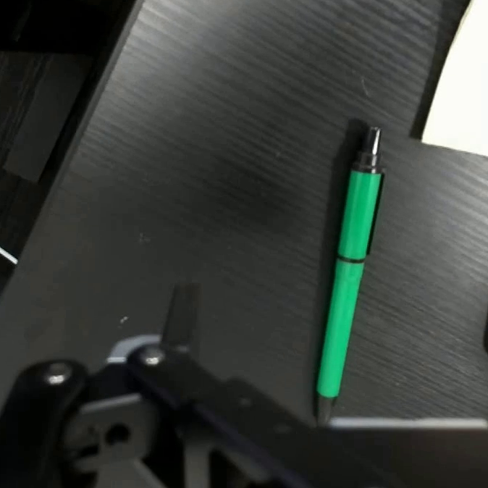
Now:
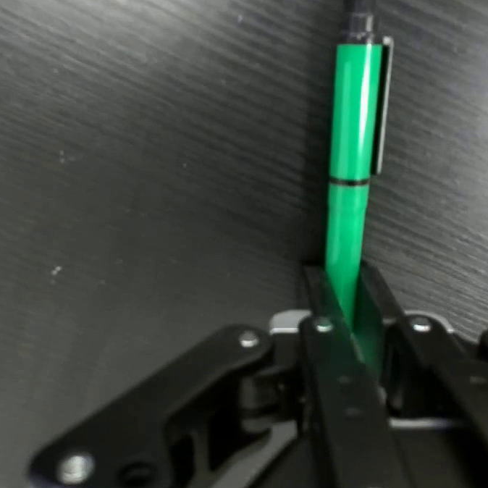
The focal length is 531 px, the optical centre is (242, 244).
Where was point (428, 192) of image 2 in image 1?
[397, 276]
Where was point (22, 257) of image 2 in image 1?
[99, 308]
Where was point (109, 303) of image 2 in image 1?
hidden
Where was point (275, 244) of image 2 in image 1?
[288, 307]
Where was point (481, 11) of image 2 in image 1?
[436, 161]
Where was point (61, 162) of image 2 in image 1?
[139, 242]
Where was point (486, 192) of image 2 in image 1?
[436, 278]
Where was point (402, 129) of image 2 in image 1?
[381, 232]
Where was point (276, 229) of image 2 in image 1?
[289, 296]
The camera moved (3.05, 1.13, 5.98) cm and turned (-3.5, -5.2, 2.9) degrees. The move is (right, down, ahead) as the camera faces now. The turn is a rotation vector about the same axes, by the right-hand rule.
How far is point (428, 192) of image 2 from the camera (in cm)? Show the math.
Same point in image 1: (397, 276)
Lens distortion: small
Corrected for the turn = (397, 276) rotated by (3.5, 5.2, -2.9) degrees = (451, 235)
Disparity in y = 235 - 192 = 43 px
Pixels from centre = 235 - 244 = -9 px
Depth = (focal length · move down - pixels from centre · move ahead) / disparity = (531 · 1.13 - (-9) · 5.98) / 43 = (600.03 - (-53.82)) / 43 = 653.85 / 43 = 15.2 cm
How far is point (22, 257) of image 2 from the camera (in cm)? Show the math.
Same point in image 1: (99, 308)
Lens distortion: small
Corrected for the turn = (99, 308) rotated by (3.5, 5.2, -2.9) degrees = (153, 280)
Disparity in x = 153 - 22 = 131 px
Pixels from centre = 153 - 242 = -89 px
Depth = (focal length · move right - pixels from centre · move ahead) / disparity = (531 · 3.05 - (-89) · 5.98) / 131 = (1619.55 - (-532.22)) / 131 = 2151.77 / 131 = 16.4 cm
